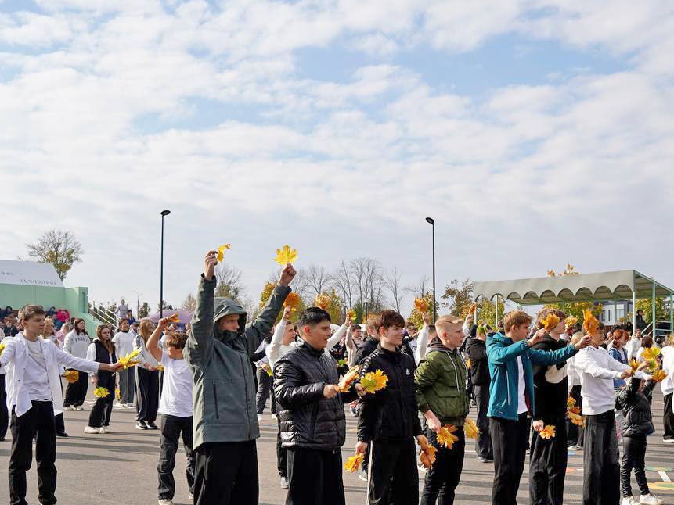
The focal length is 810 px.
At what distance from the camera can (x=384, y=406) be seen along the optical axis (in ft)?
21.7

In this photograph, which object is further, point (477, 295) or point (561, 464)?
point (477, 295)

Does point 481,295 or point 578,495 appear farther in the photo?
point 481,295

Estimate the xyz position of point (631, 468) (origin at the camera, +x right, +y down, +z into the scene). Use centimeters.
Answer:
(329, 242, 891)

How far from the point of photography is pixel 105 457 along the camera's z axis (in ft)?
39.5

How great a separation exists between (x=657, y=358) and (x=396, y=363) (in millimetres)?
4537

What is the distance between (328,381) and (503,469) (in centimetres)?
205

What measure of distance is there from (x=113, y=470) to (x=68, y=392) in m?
8.92

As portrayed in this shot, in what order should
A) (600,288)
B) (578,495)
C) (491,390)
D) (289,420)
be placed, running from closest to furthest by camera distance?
(289,420) → (491,390) → (578,495) → (600,288)

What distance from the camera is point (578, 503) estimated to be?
29.1 ft

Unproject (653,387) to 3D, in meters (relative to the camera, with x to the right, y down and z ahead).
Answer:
(3.86, 1.65, 9.76)

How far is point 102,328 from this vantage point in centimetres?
1586

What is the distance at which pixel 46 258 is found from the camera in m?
71.6

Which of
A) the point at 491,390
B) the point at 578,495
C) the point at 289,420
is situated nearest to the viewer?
the point at 289,420

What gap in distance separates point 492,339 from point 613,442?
1955mm

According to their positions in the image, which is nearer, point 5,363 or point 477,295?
point 5,363

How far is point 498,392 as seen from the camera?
7.29m

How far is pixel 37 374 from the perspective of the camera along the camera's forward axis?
8.07 meters

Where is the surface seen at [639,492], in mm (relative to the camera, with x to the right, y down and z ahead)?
(3557, 2834, 9364)

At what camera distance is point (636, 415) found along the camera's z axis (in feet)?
29.0

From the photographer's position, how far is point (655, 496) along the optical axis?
29.6 feet

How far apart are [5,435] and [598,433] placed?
1021 cm

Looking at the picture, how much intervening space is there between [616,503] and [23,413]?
6.07 metres
